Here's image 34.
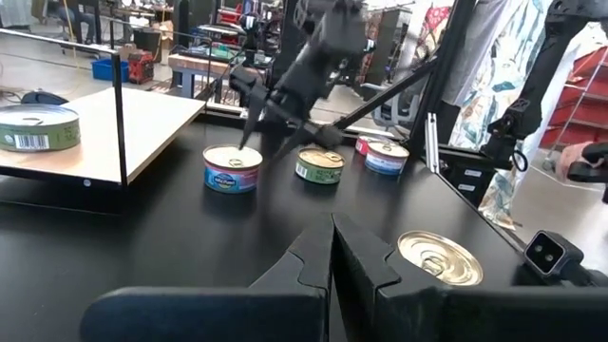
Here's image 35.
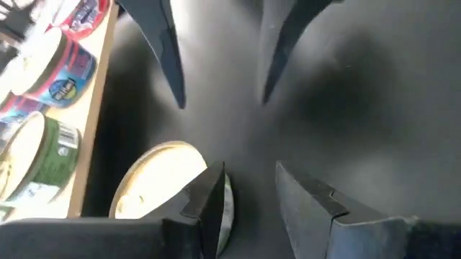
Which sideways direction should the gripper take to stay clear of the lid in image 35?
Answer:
right
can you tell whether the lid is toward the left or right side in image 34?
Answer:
right
